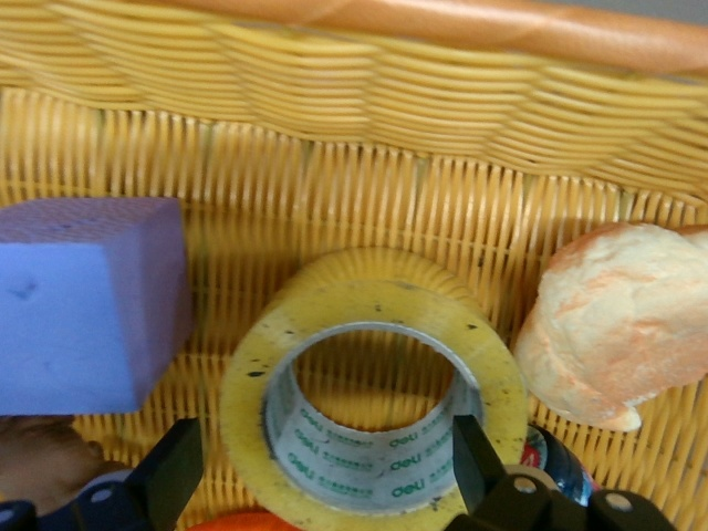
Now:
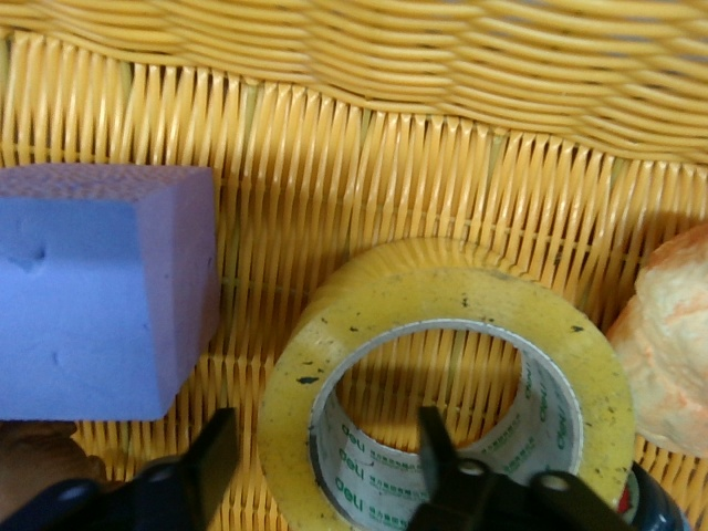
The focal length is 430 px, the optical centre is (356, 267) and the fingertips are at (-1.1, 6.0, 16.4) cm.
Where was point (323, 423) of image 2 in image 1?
[278, 408]
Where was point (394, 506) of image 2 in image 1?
[342, 475]
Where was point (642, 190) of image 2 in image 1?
[549, 200]
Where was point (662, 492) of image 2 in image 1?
[566, 453]
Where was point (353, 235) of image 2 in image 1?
[302, 246]
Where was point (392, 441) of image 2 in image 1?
[348, 422]
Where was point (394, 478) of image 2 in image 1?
[346, 453]
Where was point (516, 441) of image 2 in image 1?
[448, 419]
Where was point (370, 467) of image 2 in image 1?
[324, 444]
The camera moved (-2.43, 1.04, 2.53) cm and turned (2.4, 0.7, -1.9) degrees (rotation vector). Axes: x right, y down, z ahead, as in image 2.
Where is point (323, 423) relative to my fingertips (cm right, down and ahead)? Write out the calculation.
Match in image 1: (278, 408)
Lens distortion: small
Corrected for the turn = (278, 408) rotated by (-2.4, -0.7, 1.9) degrees = (266, 426)
Shift in x = 266 - 323 = -57 px
Pixels from centre = 266 - 356 = -90 px
Depth = (focal length * move right - pixels from centre * move ahead) / shift = (430 * (-2.43) - (-90) * 2.53) / (-57) = (-1044.9 - (-227.7)) / (-57) = -817.2 / (-57) = 14.3 cm
Right of the camera = (x - centre x) * depth / focal length = (323 - 356) * 14.3 / 430 = -1.1 cm
Down from the camera = (y - centre y) * depth / focal length = (423 - 267) * 14.3 / 430 = 5.2 cm
From the fingertips = (right, down, depth) - fingertips = (-1.1, 5.2, 14.3) - (-1.1, 6.0, 16.4) = (0.0, -0.8, -2.1) cm
Is that point where the fingertips would close? maybe
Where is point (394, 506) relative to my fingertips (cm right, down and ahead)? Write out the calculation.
Match in image 1: (342, 475)
Lens distortion: small
Corrected for the turn = (342, 475) rotated by (-2.4, -0.7, 1.9) degrees = (329, 497)
Shift in x = 329 - 394 = -65 px
Pixels from centre = 329 - 356 = -27 px
Depth = (focal length * move right - pixels from centre * move ahead) / shift = (430 * (-2.43) - (-27) * 2.53) / (-65) = (-1044.9 - (-68.31)) / (-65) = -976.59 / (-65) = 15.0 cm
Right of the camera = (x - centre x) * depth / focal length = (394 - 356) * 15.0 / 430 = 1.3 cm
Down from the camera = (y - centre y) * depth / focal length = (506 - 267) * 15.0 / 430 = 8.3 cm
From the fingertips = (right, down, depth) - fingertips = (1.3, 8.3, 15.0) - (-1.1, 6.0, 16.4) = (2.4, 2.3, -1.4) cm
Is that point where the fingertips would close? no
